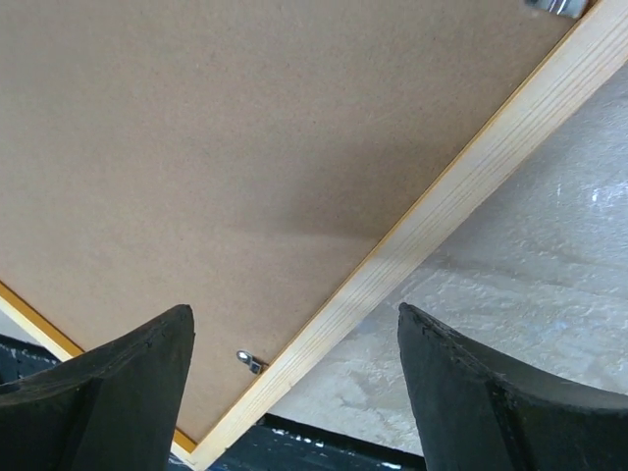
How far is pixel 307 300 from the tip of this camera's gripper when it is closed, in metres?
0.04

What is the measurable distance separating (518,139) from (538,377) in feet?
0.25

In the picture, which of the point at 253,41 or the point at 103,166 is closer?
the point at 253,41

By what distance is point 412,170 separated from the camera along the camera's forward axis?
5.87 inches

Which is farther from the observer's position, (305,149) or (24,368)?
(24,368)

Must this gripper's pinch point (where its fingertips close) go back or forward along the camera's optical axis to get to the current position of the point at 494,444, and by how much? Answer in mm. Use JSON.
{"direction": "back", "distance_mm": 71}

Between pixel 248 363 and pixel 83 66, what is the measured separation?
0.16m

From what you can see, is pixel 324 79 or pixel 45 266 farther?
pixel 45 266

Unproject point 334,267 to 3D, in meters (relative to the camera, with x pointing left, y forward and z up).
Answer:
(-0.008, 0.177, -0.013)

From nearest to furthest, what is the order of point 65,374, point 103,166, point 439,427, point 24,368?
1. point 65,374
2. point 439,427
3. point 103,166
4. point 24,368

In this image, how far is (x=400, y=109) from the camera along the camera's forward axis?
143mm

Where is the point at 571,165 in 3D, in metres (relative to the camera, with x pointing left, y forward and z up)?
(-0.081, 0.136, 0.022)

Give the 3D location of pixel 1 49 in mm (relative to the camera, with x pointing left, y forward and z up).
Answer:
(147, 194, 87)

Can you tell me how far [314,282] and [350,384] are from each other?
0.07 meters

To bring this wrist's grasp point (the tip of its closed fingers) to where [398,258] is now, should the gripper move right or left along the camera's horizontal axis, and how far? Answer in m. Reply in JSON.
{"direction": "right", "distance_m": 0.038}

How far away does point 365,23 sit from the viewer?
0.443 ft

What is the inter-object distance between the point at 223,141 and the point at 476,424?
0.13 meters

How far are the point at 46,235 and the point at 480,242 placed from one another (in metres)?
0.23

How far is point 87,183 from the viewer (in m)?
0.21

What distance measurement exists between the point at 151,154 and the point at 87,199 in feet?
0.18

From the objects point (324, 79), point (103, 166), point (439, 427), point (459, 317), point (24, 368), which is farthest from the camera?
point (24, 368)

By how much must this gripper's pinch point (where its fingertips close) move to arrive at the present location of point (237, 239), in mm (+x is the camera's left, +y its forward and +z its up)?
(27, 42, 26)

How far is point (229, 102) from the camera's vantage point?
0.16 m

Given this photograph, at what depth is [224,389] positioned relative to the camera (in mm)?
240

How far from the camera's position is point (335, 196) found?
0.16m

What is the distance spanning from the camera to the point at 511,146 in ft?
0.43

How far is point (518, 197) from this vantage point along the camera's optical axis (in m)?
0.15
